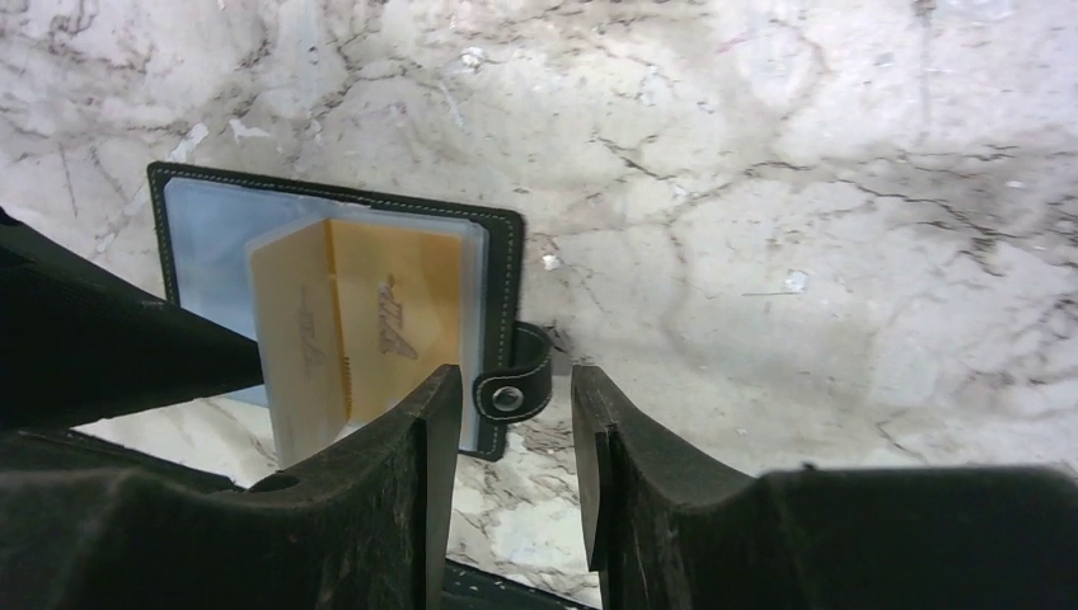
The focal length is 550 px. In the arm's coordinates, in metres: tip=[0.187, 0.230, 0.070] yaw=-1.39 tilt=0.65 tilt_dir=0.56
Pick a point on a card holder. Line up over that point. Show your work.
Card holder: at (506, 261)
Going straight down, the gripper lands at: (566, 315)
Error right in the picture ≈ -0.021 m
Error up in the picture ≈ 0.020 m
Picture right, in the arm's axes = (cos(yaw), sin(yaw)) = (cos(-1.39), sin(-1.39)) = (0.180, -0.984)
Picture up, in the arm's axes = (-sin(yaw), cos(yaw)) = (0.984, 0.180)
Move = error right * picture right + error up * picture up = -0.021 * (0.180, -0.984) + 0.020 * (0.984, 0.180) = (0.016, 0.024) m
Goal = tip + move = (0.187, 0.230) + (0.016, 0.024) = (0.203, 0.254) m
Length of the move = sqrt(0.016^2 + 0.024^2) = 0.029 m
Already lined up (within 0.02 m)? 0.029 >= 0.02, so no
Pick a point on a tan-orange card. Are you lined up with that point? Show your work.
Tan-orange card: at (429, 273)
Going straight down, the gripper lands at: (566, 315)
Error right in the picture ≈ -0.049 m
Error up in the picture ≈ 0.015 m
Picture right, in the arm's axes = (cos(yaw), sin(yaw)) = (cos(-1.39), sin(-1.39)) = (0.180, -0.984)
Picture up, in the arm's axes = (-sin(yaw), cos(yaw)) = (0.984, 0.180)
Move = error right * picture right + error up * picture up = -0.049 * (0.180, -0.984) + 0.015 * (0.984, 0.180) = (0.006, 0.051) m
Goal = tip + move = (0.187, 0.230) + (0.006, 0.051) = (0.193, 0.281) m
Length of the move = sqrt(0.006^2 + 0.051^2) = 0.051 m
Lined up (within 0.02 m)? 0.051 >= 0.02, so no
